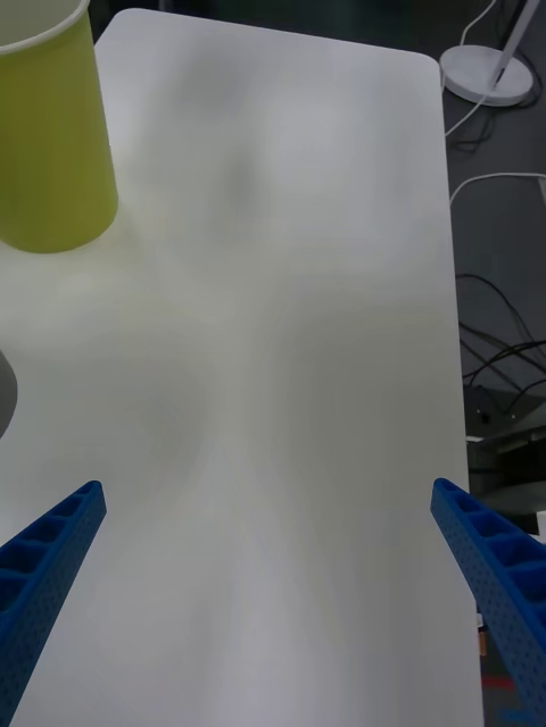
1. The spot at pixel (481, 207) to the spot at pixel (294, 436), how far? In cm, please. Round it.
179 cm
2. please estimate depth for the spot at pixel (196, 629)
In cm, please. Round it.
36 cm
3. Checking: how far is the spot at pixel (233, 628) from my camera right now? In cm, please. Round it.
36 cm
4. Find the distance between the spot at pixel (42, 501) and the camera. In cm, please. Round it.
40 cm
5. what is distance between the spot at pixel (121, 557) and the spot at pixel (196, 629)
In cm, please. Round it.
9 cm
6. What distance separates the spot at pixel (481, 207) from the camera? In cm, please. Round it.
183 cm
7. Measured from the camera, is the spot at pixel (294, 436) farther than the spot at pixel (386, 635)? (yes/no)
Yes
